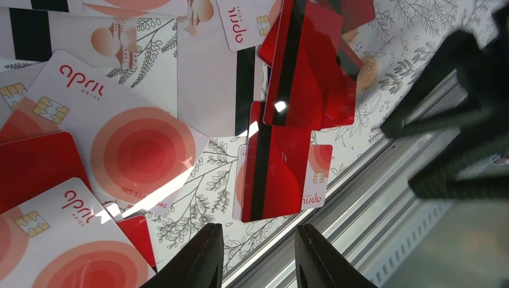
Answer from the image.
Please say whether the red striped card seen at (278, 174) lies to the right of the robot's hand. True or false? True
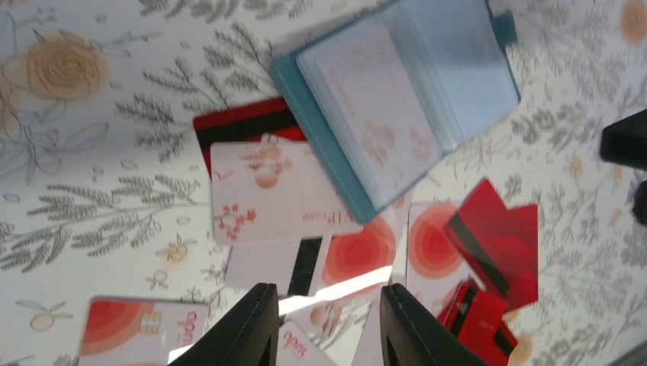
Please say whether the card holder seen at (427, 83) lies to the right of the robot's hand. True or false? True
